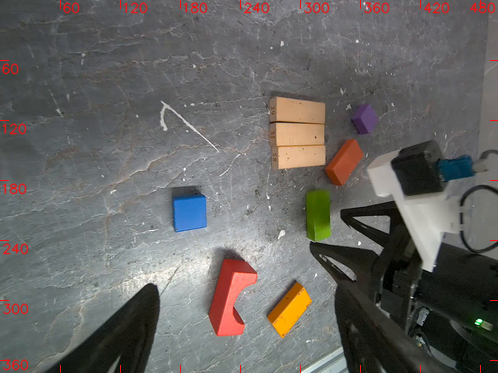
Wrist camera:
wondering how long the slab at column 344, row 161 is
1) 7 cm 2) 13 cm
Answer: 1) 7 cm
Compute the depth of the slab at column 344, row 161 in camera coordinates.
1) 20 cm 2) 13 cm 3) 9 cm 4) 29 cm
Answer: 4) 29 cm
